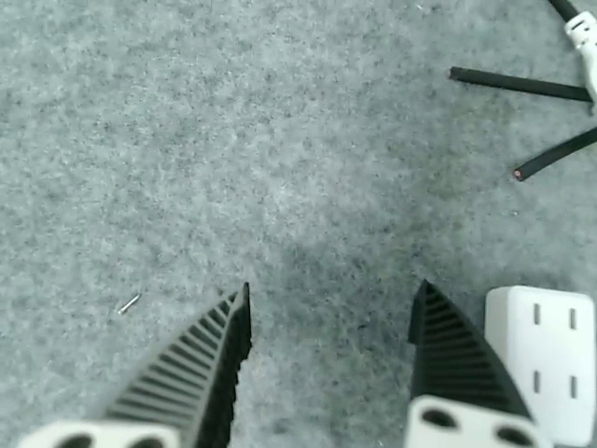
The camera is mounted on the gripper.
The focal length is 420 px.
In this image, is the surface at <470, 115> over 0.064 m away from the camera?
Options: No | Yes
Yes
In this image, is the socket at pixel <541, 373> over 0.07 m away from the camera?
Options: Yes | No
Yes
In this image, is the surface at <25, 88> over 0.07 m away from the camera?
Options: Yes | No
Yes
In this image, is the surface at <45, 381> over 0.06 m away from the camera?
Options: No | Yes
Yes
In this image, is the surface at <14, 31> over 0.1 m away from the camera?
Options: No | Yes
Yes
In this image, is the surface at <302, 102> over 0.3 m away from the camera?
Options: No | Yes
No
